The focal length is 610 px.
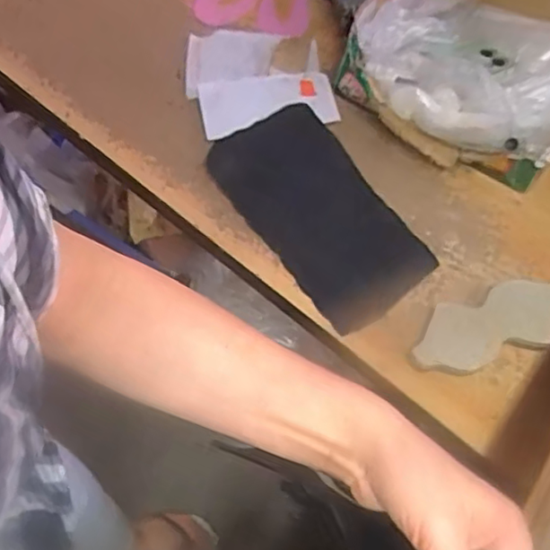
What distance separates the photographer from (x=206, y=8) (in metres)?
1.019

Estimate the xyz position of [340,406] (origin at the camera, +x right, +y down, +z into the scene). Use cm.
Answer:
(3.5, 7.1, 32.9)

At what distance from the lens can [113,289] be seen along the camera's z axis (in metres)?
0.349

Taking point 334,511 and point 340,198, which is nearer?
point 340,198

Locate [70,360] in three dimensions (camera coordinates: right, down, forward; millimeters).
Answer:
(-123, 51, 359)

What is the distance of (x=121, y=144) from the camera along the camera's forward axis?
0.823 m

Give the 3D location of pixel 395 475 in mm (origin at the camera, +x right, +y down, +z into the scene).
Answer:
(60, 101, 306)

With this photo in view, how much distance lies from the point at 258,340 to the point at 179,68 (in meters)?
0.664

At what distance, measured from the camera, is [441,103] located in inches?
32.40

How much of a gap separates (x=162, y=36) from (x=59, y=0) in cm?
18.4

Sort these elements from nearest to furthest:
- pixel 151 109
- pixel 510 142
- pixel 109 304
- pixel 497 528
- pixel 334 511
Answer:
pixel 497 528, pixel 109 304, pixel 510 142, pixel 151 109, pixel 334 511

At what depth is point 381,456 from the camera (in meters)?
0.313

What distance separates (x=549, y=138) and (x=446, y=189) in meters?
0.131

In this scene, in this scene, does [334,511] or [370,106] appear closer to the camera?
[370,106]

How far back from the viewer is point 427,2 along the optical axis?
89.9 centimetres

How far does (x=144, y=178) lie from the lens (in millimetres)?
791

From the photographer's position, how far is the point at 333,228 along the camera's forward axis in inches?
30.01

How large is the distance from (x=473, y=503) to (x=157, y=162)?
0.619m

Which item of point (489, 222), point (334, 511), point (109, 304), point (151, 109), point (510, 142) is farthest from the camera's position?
point (334, 511)

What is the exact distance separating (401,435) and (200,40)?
78.0cm

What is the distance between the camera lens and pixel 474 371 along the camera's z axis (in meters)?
0.683

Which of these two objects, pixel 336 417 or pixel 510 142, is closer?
pixel 336 417

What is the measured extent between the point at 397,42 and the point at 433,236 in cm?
27.4
